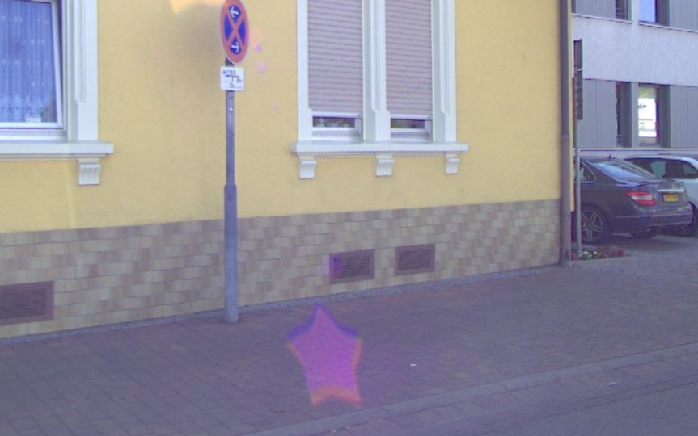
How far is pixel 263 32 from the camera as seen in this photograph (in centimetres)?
780

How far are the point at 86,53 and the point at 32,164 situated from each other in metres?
1.02

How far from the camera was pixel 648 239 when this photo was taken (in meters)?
12.7

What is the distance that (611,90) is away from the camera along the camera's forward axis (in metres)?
21.4

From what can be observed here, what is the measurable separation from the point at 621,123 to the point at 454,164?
13.8m

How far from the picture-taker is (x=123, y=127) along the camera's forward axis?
6.91m

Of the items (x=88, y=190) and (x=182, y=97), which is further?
(x=182, y=97)

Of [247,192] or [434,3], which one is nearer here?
[247,192]

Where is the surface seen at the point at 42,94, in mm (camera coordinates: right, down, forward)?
(-2786, -1076, 6990)

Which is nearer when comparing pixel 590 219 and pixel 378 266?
pixel 378 266

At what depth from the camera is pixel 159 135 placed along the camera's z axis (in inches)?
282

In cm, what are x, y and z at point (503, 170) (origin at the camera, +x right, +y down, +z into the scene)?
(193, -59, 1018)

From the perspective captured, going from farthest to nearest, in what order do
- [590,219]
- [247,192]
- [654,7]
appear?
[654,7], [590,219], [247,192]

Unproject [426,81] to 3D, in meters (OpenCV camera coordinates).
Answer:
(0.91, -1.56, 9.44)

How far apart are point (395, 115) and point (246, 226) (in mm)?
2606

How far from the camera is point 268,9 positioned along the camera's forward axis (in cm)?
785

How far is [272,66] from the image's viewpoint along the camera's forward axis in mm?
7879

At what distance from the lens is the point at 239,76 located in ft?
23.9

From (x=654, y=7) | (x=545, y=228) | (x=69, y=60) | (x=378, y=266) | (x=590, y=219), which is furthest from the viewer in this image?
(x=654, y=7)

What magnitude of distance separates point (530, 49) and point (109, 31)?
5779mm

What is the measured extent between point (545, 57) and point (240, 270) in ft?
17.2

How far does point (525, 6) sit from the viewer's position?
1031 centimetres

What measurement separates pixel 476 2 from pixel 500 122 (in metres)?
1.48
